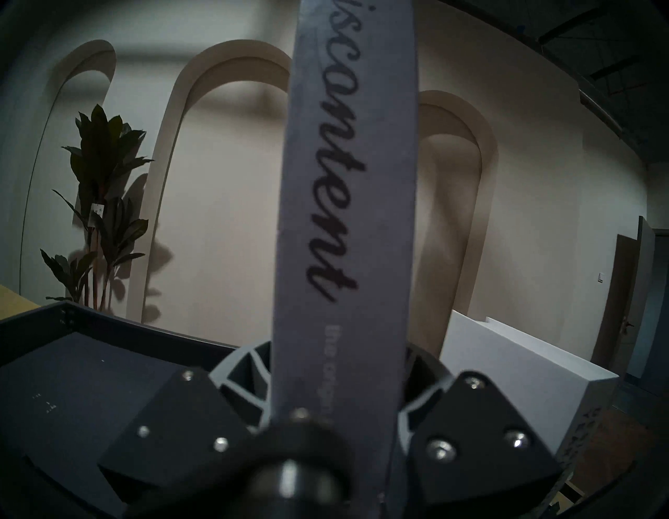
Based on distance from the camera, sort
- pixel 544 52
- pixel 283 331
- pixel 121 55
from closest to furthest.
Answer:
pixel 283 331
pixel 121 55
pixel 544 52

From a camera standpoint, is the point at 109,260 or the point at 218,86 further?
the point at 218,86

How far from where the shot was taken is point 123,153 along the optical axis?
3.815 ft

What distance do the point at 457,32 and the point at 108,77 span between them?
2.507 metres

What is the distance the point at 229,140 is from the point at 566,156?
2.425 metres

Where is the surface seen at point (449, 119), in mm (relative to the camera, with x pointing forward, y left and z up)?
(1675, -839, 995)

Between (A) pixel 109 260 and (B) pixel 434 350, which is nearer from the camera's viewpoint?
(A) pixel 109 260

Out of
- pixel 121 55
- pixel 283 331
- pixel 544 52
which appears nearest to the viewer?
pixel 283 331

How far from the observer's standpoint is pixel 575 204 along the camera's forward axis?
1.615 m

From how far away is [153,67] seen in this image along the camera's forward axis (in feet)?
4.160

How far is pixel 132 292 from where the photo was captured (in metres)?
1.413

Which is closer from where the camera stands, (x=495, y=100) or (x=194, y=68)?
(x=194, y=68)

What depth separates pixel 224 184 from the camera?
1560mm

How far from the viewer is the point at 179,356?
40.6 centimetres

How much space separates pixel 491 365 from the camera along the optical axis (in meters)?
0.194

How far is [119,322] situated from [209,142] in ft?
4.874

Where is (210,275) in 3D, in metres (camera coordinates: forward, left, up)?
(1.593, 0.774, -0.095)

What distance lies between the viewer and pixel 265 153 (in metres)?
1.567

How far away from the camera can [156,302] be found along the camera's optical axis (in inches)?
61.91

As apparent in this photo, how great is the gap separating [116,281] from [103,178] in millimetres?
596

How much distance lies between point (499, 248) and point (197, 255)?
1.950m

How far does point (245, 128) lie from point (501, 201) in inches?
67.55

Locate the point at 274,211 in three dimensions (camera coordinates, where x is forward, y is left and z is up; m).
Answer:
(1.596, 0.359, 0.310)
